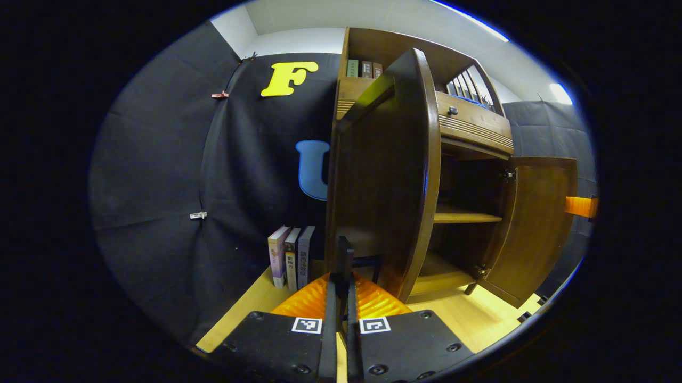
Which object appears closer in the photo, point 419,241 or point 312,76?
point 419,241

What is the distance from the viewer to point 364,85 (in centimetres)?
32.3

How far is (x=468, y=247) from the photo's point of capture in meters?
0.51

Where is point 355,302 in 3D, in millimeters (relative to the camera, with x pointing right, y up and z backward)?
(9, -70, -80)

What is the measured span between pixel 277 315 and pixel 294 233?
0.55 meters

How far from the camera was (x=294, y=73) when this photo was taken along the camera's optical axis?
27.28 inches

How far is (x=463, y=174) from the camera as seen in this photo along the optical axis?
586 mm

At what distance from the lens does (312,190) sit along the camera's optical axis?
788mm

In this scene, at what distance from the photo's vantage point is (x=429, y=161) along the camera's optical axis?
3.60 inches

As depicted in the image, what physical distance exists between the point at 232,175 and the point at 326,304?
2.829 ft

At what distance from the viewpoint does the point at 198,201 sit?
2.057 ft

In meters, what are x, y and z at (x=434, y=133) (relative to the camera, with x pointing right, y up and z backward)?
(0.060, 0.044, -0.089)

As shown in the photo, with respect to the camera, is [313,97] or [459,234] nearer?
[459,234]

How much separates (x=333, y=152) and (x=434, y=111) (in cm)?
28.5

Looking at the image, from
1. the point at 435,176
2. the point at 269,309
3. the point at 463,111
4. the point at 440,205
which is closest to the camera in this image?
the point at 435,176

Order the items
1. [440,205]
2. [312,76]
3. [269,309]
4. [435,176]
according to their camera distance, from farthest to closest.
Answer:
1. [312,76]
2. [440,205]
3. [269,309]
4. [435,176]

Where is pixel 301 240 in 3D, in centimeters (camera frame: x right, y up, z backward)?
(-12.1, -16.2, -51.2)

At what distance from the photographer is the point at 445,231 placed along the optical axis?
0.71m

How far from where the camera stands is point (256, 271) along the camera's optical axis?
83.5 centimetres

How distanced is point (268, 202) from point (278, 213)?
76 mm

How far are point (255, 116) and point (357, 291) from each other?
3.000 ft

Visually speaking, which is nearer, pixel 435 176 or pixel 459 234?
pixel 435 176

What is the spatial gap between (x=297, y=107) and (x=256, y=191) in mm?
517
